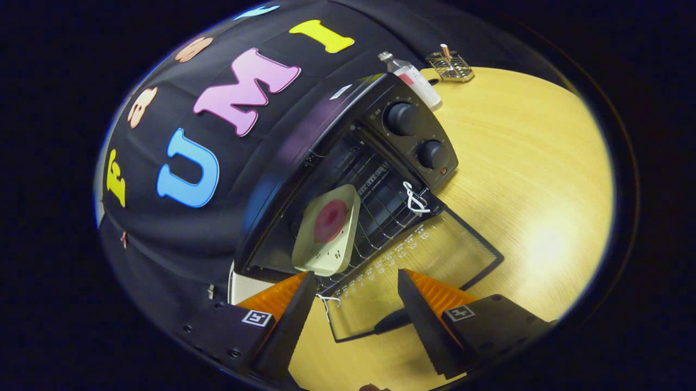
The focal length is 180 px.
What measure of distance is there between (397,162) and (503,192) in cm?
15.9

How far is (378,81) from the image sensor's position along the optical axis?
0.386ft

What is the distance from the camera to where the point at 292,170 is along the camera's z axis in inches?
5.65

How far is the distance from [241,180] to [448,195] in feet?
2.30

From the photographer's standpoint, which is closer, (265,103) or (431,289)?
(431,289)

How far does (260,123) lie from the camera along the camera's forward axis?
53.3 cm

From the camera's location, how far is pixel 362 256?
0.25 m

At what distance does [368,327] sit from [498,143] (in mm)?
402

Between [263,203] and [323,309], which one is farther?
[323,309]

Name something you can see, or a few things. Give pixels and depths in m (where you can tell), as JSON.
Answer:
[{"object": "pale square plate", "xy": [326, 231], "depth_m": 0.260}, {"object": "wire rack", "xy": [381, 211]}, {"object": "clear bottle", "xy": [414, 81]}, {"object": "black toaster oven", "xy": [337, 158]}, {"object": "small wire holder", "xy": [449, 67]}, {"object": "worktop", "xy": [533, 179]}]

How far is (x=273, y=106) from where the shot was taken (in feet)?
1.69

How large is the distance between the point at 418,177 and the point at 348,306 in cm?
27.4

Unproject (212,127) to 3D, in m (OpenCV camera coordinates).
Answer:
(-0.533, -0.329, 0.454)

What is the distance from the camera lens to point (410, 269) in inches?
9.12

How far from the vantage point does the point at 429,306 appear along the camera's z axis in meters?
0.08

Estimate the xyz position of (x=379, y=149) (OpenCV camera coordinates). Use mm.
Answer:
(25, -59, 161)

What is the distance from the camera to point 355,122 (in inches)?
5.27

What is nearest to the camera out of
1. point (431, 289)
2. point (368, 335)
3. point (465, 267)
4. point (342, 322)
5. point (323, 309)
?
point (431, 289)
